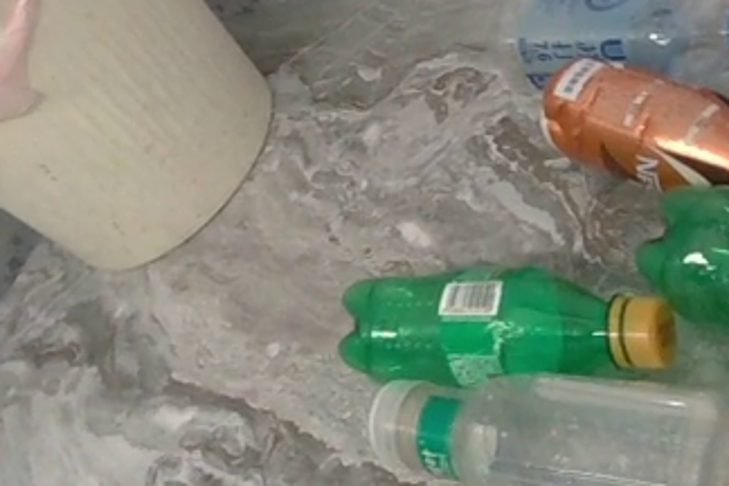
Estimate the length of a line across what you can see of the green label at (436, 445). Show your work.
Actual size: about 3.3 cm
Opposite edges: (435, 473), (440, 396)
Apparent size = sqrt((440 - 435)^2 + (473 - 396)^2) = 77 px
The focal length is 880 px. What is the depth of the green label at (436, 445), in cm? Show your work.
Distance from the camera = focal length * actual size / apparent size = 880 * 3.3 / 77 = 37.7 cm
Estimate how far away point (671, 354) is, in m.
0.373
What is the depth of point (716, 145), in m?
0.398
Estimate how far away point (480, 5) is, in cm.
65.8
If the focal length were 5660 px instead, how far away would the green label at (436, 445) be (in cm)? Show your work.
Distance from the camera = focal length * actual size / apparent size = 5660 * 3.3 / 77 = 242.6 cm
